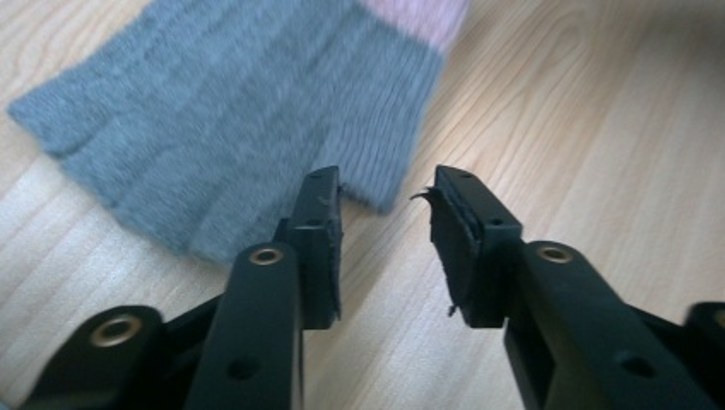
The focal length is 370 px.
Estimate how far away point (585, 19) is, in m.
0.19
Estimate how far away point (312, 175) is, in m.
0.09
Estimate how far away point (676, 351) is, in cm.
6.1
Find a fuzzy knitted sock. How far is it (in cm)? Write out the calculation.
Position in the image: (238, 94)
Edge pixels: (29, 130), (416, 130)
Size in pixels = 416 - 29 = 387 px
Real size: about 11.2 cm
Depth = focal length * real size / size in pixels = 370 * 11.2 / 387 = 10.7 cm
